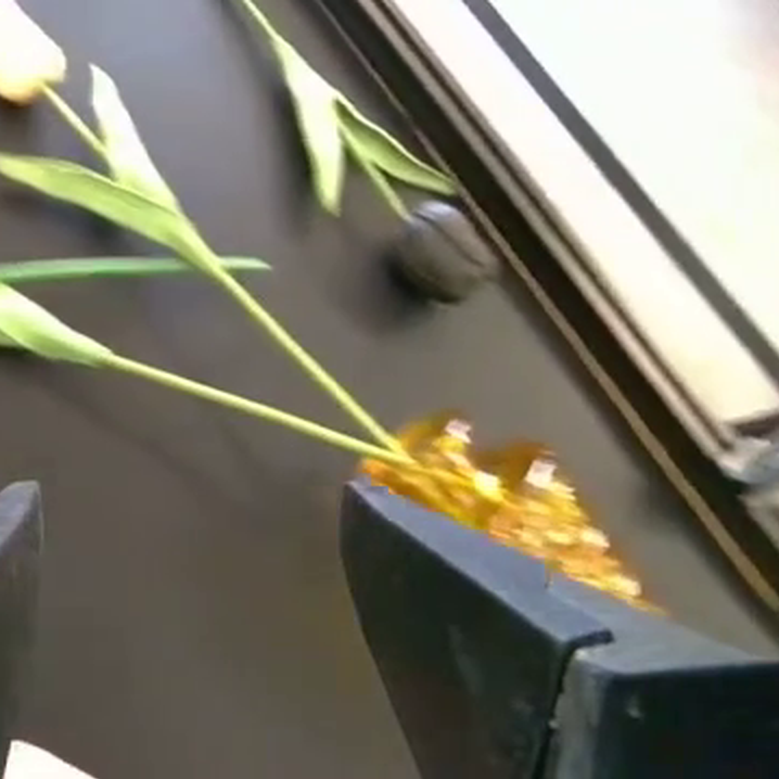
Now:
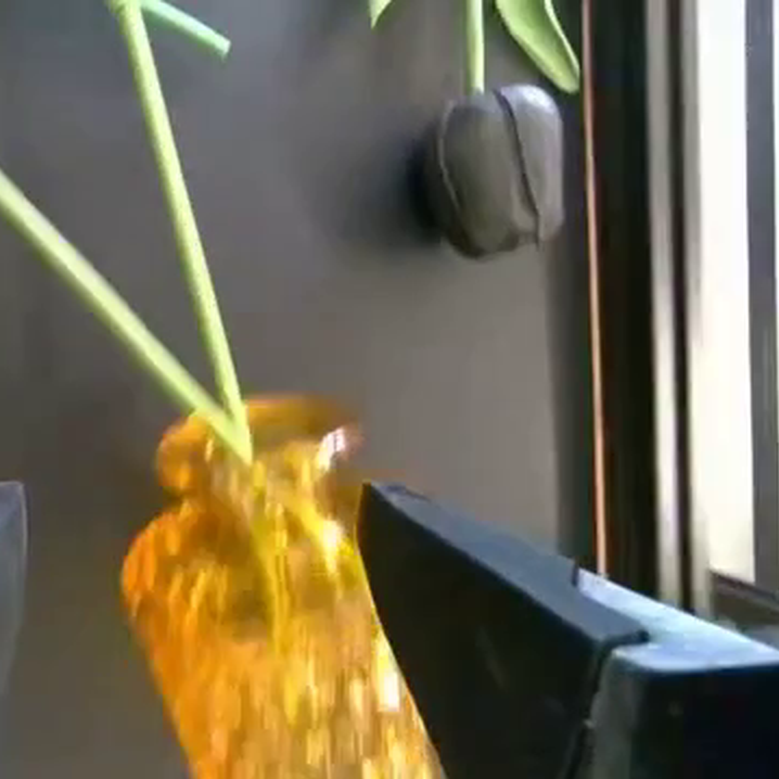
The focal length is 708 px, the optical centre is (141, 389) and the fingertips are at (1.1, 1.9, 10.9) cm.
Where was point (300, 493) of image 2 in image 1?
[460, 469]
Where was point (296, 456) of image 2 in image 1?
[442, 449]
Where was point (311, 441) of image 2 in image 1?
[443, 436]
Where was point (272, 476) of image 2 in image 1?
[436, 467]
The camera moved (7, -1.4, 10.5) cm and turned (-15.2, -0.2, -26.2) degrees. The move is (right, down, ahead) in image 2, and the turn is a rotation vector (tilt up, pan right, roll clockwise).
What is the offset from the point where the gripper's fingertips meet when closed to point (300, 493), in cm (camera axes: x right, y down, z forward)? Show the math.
Match in image 1: (460, 469)
Lens distortion: small
Without the rotation = (460, 469) rotated by (15.2, 0.2, 26.2) degrees = (431, 418)
Shift in x = 431 - 300 = 131 px
Pixels from centre = 431 - 141 = 290 px
Depth = (focal length × move right - pixels from centre × move ahead) / shift = (708 × 7 - 290 × 10.5) / 131 = (4956 - 3045) / 131 = 1911 / 131 = 14.6 cm
Right of the camera = (x - centre x) × depth / focal length = (300 - 141) × 14.6 / 708 = 3.3 cm
Down from the camera = (y - centre y) × depth / focal length = (493 - 389) × 14.6 / 708 = 2.1 cm
From the fingertips = (right, down, depth) - fingertips = (3.3, 2.1, 14.6) - (1.1, 1.9, 10.9) = (2.2, 0.2, 3.7) cm
If I closed now, would that point be between the fingertips? no
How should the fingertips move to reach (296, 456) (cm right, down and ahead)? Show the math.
Match in image 1: (442, 449)
Lens distortion: small
Without the rotation = (442, 449) rotated by (15.2, 0.2, 26.2) degrees = (426, 394)
Shift in x = 426 - 296 = 130 px
Pixels from centre = 426 - 141 = 285 px
Depth = (focal length × move right - pixels from centre × move ahead) / shift = (708 × 7 - 285 × 10.5) / 130 = (4956 - 2992.5) / 130 = 1963.5 / 130 = 15.1 cm
Right of the camera = (x - centre x) × depth / focal length = (296 - 141) × 15.1 / 708 = 3.3 cm
Down from the camera = (y - centre y) × depth / focal length = (456 - 389) × 15.1 / 708 = 1.4 cm
From the fingertips = (right, down, depth) - fingertips = (3.3, 1.4, 15.1) - (1.1, 1.9, 10.9) = (2.2, -0.5, 4.2) cm
If I closed now, would that point be between the fingertips? no
